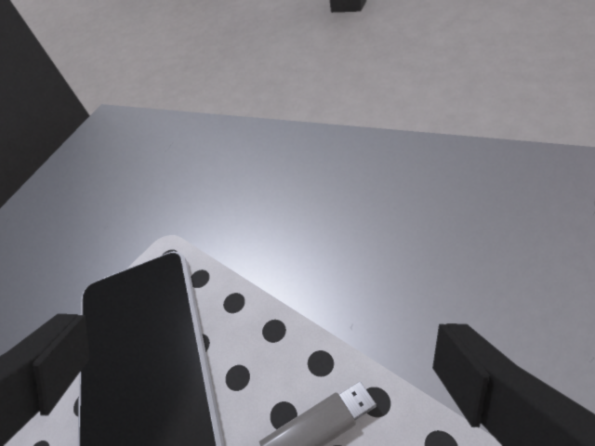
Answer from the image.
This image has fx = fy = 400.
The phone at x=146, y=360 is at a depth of eight inches.
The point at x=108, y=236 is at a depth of eleven inches.
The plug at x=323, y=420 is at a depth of seven inches.
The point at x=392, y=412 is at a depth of seven inches.
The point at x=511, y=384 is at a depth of three inches.
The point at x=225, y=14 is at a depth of ninety-five inches.
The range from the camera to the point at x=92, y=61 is ninety-three inches.
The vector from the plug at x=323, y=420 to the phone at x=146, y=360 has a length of four inches.
